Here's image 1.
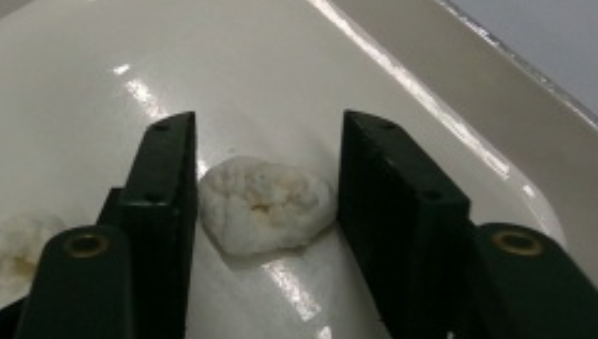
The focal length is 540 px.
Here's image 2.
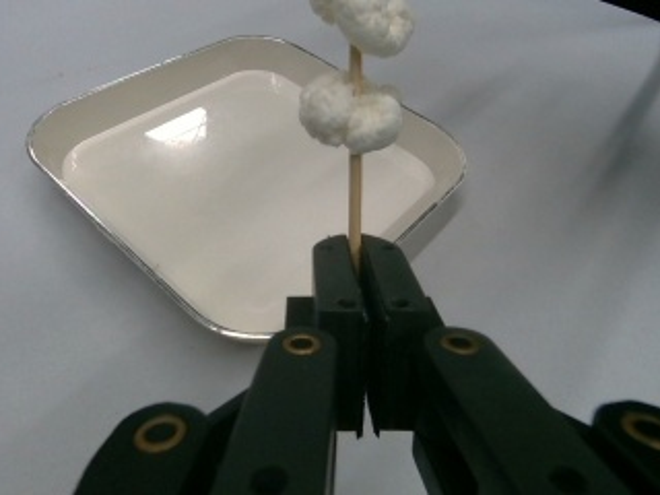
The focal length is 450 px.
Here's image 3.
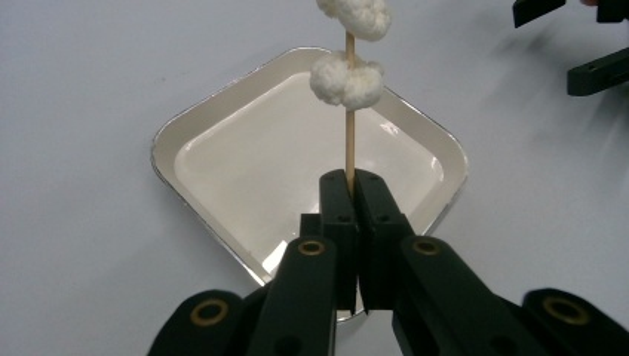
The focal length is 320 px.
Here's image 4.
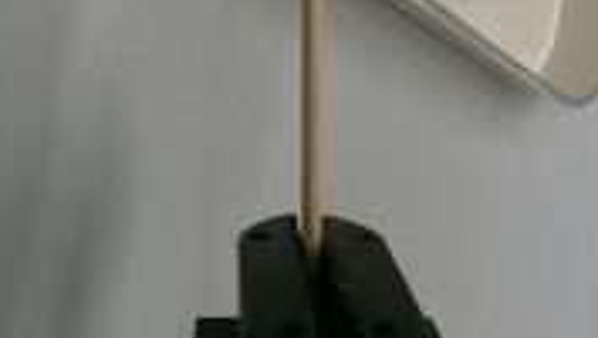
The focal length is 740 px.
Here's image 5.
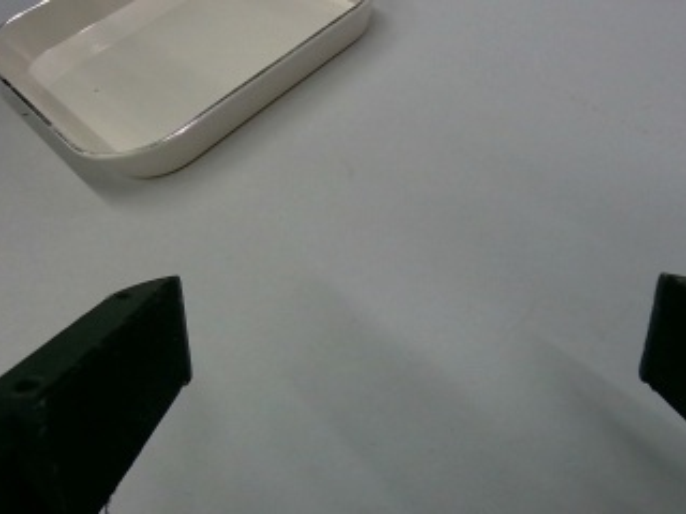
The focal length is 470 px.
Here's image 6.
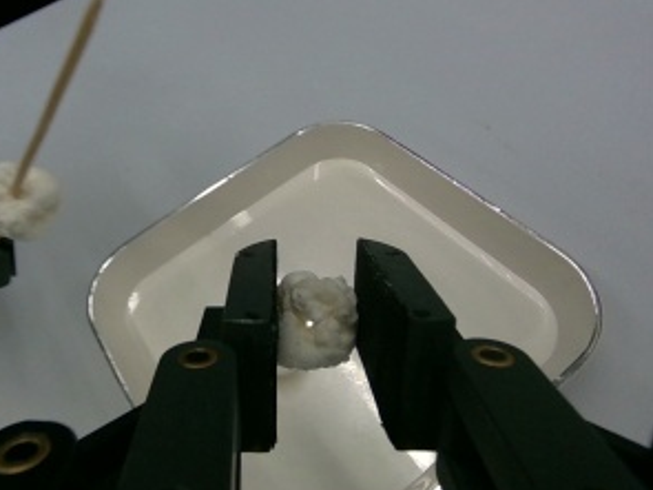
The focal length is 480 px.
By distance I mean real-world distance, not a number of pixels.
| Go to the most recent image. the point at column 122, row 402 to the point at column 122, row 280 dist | 2.1 in |
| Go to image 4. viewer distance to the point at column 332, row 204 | 6.7 in |
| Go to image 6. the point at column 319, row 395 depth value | 6.7 in |
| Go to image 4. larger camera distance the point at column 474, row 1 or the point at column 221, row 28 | the point at column 474, row 1 |
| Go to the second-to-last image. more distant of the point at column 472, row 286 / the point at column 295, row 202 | the point at column 295, row 202 |
